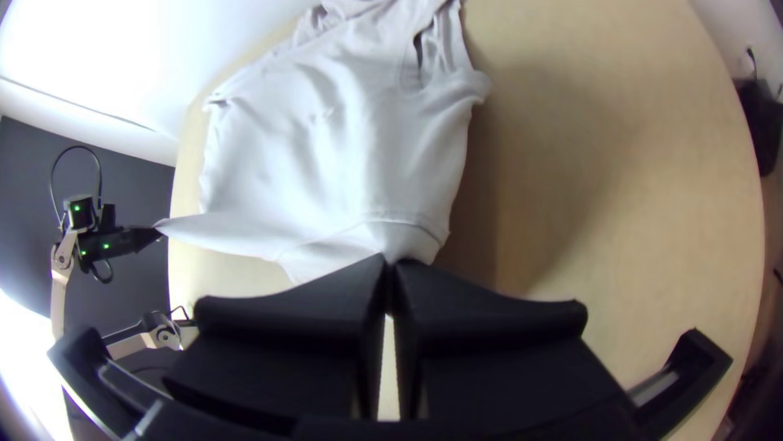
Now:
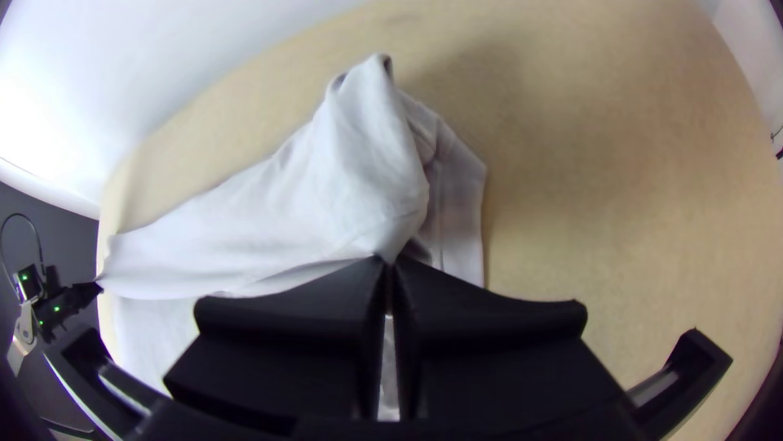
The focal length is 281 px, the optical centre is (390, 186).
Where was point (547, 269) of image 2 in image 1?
[519, 26]
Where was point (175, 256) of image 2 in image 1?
[302, 83]
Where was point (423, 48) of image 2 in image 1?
out of view
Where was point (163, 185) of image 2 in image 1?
[285, 56]
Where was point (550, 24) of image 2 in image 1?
out of view
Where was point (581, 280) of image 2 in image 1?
[537, 29]
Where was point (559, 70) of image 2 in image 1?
out of view
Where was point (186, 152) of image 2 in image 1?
[308, 31]
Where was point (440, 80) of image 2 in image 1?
out of view
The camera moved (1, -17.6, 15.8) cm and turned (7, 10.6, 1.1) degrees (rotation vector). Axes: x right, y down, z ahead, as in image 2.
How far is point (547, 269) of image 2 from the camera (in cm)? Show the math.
In image 1: (519, 26)
Lens distortion: too large to triangulate
Estimated depth ≈ 11.3 cm
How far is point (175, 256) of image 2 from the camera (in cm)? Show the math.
In image 1: (302, 83)
Lens distortion: too large to triangulate
Estimated depth ≈ 21.4 cm
